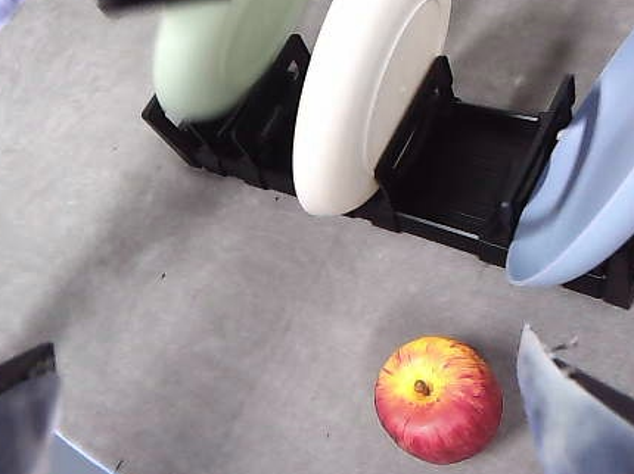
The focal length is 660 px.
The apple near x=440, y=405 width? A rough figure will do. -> 7 cm
